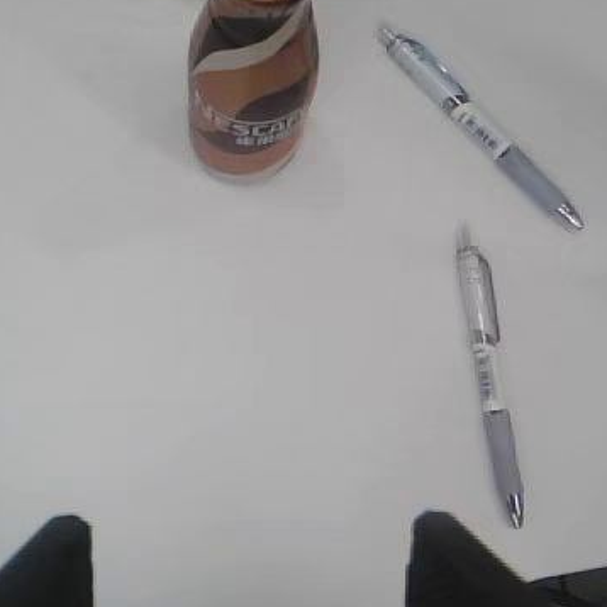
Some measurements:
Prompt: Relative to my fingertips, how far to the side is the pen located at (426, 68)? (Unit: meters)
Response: 0.095 m to the right

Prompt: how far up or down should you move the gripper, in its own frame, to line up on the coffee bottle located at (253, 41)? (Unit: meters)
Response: 0.070 m up

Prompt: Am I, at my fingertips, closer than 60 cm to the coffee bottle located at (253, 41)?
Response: Yes

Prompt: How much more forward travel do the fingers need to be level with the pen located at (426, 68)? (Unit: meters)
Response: 0.365 m

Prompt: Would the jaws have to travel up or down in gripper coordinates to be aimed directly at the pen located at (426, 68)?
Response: Up

